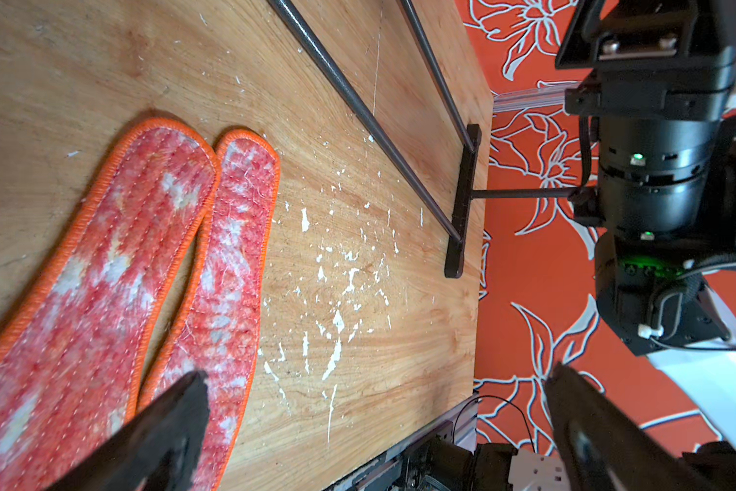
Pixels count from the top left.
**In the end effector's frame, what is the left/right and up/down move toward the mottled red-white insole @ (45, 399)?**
left by 5.8 in / down by 2.2 in

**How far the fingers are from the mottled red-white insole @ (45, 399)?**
6.3 in

